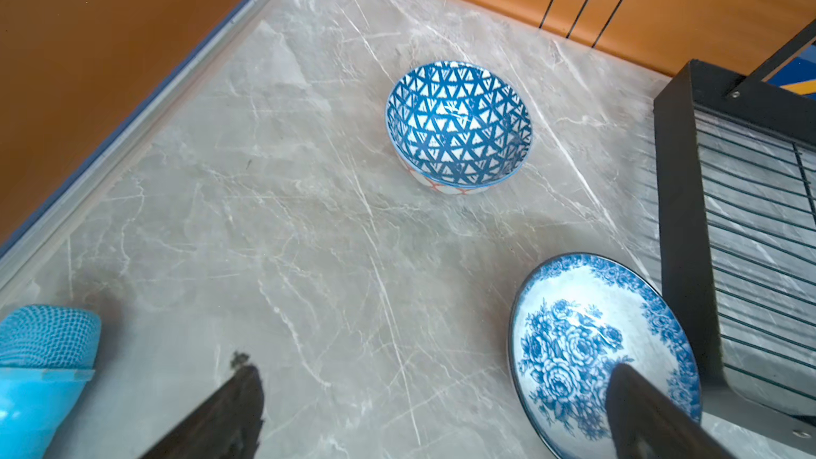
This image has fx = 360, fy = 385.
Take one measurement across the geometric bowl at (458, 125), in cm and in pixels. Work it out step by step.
Actual size ≈ 11.2 cm
Edge pixels: (428, 64), (490, 187)
Size in pixels = √((490 - 428)² + (187 - 64)²) = 138 px
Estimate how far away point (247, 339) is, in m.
0.235
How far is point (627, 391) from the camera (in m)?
0.092
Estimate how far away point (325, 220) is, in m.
0.282
